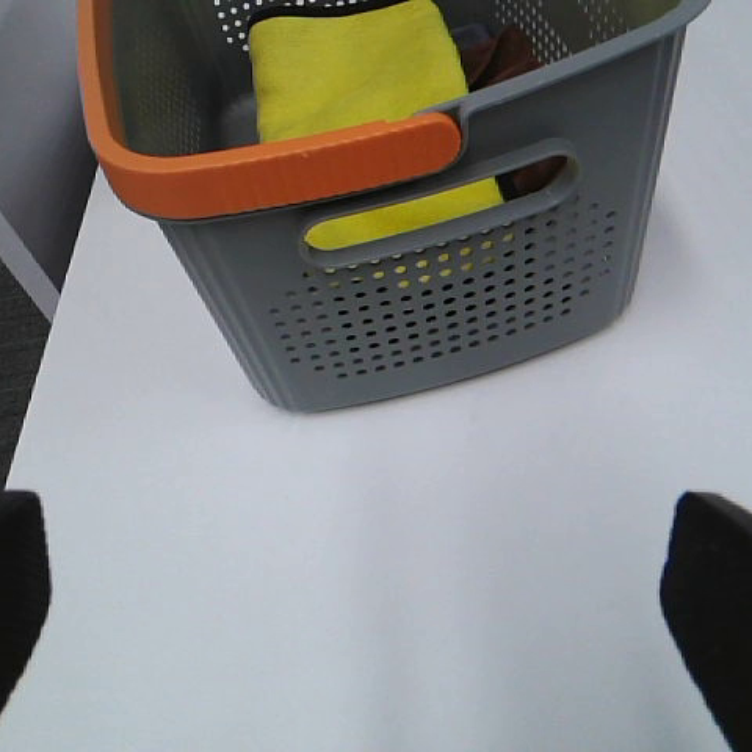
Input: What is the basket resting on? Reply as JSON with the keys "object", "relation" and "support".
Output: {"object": "basket", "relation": "on", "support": "white surface"}
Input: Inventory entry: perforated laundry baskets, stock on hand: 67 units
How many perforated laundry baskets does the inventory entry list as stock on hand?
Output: 67 units
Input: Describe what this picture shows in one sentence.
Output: A grey plastic basket with an orange handle and a yellow cloth inside stands on a white surface, with dark gripper fingers at the lower left and right edges.
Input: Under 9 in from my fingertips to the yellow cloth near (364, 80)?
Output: no
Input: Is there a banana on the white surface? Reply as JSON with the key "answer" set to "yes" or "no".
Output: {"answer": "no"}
